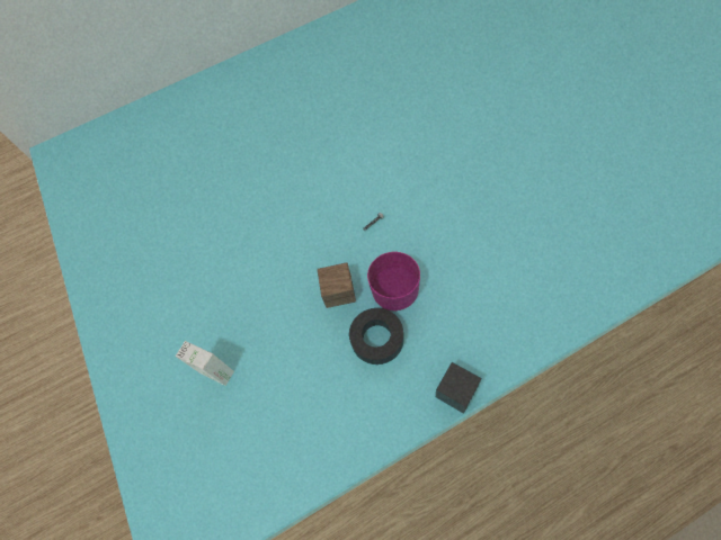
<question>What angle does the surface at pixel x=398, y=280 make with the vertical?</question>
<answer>~90 degrees</answer>
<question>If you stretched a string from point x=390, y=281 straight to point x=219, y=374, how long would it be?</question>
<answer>~9 inches</answer>
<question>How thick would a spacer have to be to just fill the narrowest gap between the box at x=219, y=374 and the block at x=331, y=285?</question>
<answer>~5 inches</answer>
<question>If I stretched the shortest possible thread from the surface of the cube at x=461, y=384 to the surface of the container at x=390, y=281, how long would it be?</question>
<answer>~3 inches</answer>
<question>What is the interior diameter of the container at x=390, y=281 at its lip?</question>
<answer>~2 inches</answer>
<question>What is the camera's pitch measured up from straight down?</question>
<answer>~29 degrees</answer>
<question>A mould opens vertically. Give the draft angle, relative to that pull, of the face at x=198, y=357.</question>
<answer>~90 degrees</answer>
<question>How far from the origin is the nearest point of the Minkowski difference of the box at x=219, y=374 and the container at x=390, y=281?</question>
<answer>~7 inches</answer>
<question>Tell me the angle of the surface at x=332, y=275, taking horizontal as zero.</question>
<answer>~0 degrees</answer>
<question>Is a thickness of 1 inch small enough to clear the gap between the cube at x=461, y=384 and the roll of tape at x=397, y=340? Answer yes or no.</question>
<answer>yes</answer>
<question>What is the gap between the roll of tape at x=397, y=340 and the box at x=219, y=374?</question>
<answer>~5 inches</answer>
